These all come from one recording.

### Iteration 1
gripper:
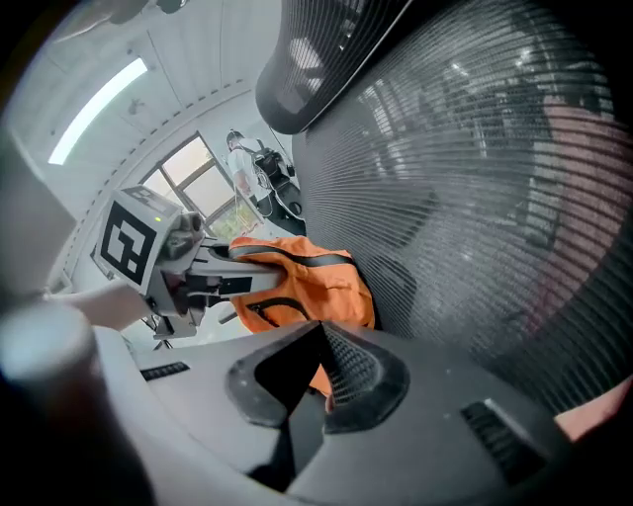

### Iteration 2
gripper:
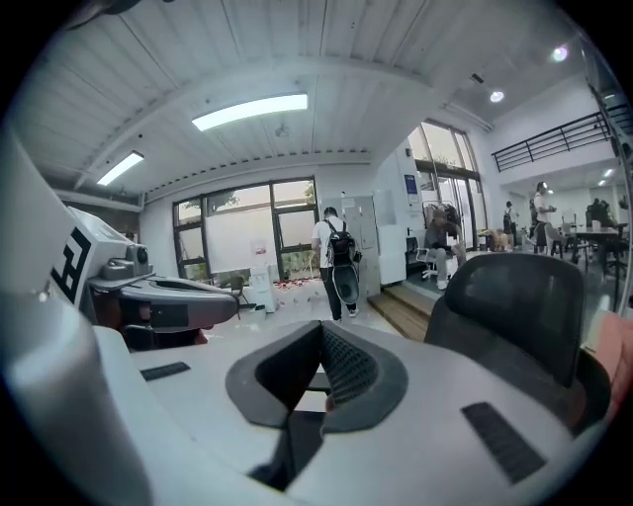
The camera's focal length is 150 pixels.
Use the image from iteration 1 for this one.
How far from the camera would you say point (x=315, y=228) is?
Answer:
0.355 metres.
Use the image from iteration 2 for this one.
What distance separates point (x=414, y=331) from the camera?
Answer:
1.364 metres.
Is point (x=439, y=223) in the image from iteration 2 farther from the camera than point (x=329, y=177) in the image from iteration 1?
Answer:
Yes.
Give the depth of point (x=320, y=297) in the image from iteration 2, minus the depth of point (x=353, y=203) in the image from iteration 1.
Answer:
2.498 metres.
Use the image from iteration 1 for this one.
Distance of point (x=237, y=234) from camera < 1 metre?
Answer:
No.
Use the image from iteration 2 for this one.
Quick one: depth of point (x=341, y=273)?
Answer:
1.785 metres.
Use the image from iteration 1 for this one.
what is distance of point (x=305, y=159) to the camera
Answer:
0.298 metres.
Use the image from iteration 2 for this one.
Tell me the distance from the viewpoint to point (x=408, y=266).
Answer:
2.813 metres.
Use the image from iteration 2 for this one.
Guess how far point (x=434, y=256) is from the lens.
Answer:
2.044 metres.
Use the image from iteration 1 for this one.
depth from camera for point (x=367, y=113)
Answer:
0.131 metres.
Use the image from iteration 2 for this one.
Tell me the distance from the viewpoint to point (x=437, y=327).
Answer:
0.382 metres.
